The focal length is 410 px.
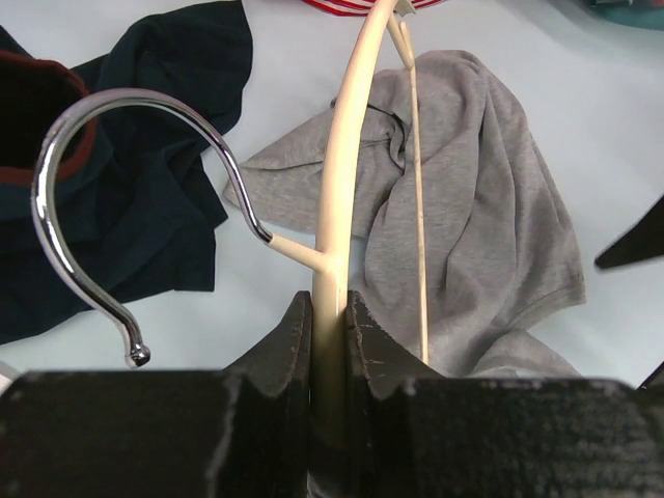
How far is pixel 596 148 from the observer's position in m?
0.369

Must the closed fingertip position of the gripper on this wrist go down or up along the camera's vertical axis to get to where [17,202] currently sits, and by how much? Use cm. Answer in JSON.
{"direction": "up", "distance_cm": 4.2}

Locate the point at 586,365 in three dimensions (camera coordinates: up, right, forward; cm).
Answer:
(-9.3, 20.6, 32.9)

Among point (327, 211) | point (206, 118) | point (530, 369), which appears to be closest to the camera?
point (327, 211)

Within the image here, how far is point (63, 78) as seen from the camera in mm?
185

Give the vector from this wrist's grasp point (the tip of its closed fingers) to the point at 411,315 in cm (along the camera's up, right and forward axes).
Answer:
(-3.5, 6.5, 18.8)

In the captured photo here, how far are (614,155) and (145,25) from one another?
0.429 metres

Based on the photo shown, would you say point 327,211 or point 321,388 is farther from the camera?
point 327,211

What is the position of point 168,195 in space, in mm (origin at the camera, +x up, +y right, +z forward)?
(42, -122, 295)

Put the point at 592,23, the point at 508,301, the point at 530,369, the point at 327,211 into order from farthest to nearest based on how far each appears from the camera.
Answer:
the point at 592,23 → the point at 508,301 → the point at 530,369 → the point at 327,211

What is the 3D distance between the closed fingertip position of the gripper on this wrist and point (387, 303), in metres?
0.194

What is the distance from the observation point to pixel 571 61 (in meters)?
0.388

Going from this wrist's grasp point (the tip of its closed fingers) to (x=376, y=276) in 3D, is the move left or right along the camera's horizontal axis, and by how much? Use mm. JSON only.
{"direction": "right", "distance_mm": 35}

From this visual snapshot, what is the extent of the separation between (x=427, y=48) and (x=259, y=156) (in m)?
0.198

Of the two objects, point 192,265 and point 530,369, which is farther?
point 192,265

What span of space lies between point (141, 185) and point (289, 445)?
0.933 feet

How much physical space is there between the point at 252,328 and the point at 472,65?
0.283 metres

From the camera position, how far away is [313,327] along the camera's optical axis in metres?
0.119

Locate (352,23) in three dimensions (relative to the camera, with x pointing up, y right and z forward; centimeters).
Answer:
(22.8, 1.6, 40.1)

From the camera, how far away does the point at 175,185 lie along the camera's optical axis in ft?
0.964

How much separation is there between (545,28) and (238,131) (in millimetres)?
318

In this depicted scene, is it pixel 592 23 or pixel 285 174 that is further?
pixel 592 23

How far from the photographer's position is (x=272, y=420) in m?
0.047

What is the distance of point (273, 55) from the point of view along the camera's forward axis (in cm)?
39.5

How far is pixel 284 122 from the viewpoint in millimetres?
379

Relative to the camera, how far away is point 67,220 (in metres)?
0.283

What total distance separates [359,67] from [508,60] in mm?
307
